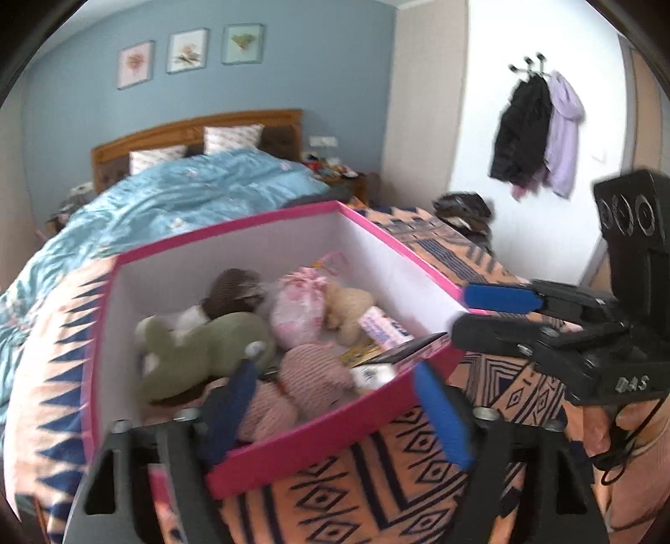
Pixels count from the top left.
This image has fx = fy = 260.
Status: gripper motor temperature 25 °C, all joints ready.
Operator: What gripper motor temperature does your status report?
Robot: 25 °C
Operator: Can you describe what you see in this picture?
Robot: An open pink-edged box of soft toys and small items sits on a patterned cloth in a bedroom, with black and blue gripper parts in the foreground and a bed with blue bedding behind.
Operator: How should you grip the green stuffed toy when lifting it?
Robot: Close the gripper gently around its soft body and lift it slowly so it doesn't snag on the other toys.
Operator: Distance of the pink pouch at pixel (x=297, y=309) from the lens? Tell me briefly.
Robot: Roughly 9.9 inches from the viewpoint.
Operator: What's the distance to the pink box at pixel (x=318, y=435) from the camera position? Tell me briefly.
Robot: It's about 5.0 inches away.
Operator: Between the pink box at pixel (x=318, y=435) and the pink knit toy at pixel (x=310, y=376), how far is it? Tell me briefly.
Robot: I get 2.3 inches.
